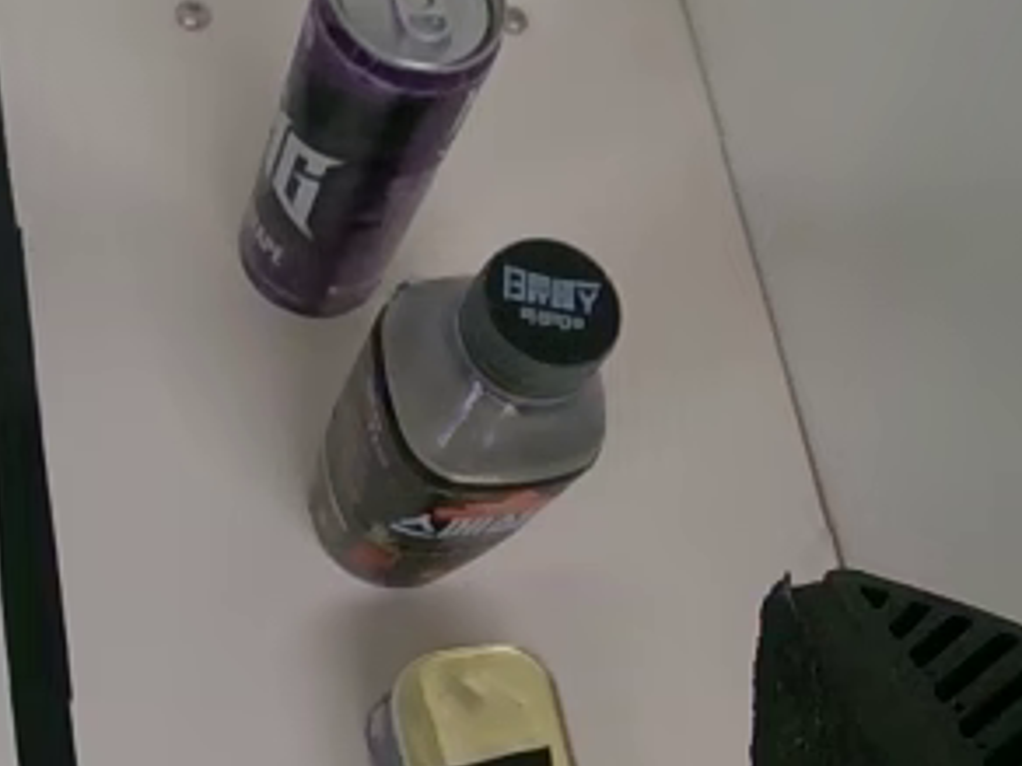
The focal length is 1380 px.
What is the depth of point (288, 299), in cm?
51.6
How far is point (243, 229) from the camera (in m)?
0.515
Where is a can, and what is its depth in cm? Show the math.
Pixel: (404, 12)
Edge pixels: (283, 90), (449, 146)
Span in pixels = sqrt((449 - 283)^2 + (146 - 90)^2) = 175 px
Real span ≈ 5.4 cm
Depth = focal length * real span / span in pixels = 1380 * 5.4 / 175 = 42.6 cm
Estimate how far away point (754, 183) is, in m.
0.587
